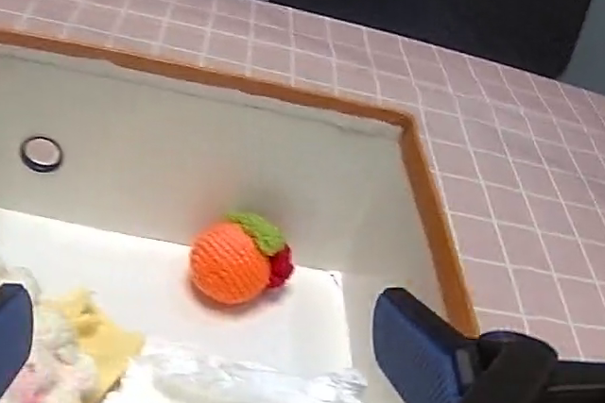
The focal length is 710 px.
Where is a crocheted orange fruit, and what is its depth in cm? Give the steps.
Pixel: (240, 258)
Endpoints: (193, 283), (282, 236)
Size in the image = sqrt((282 - 193)^2 + (283 - 236)^2) = 101 px
Real size ≈ 5.0 cm
Distance from the camera = focal length * real size / size in the image = 710 * 5.0 / 101 = 35.1 cm
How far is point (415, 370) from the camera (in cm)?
12.5
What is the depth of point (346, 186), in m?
0.35
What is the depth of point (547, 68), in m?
0.73
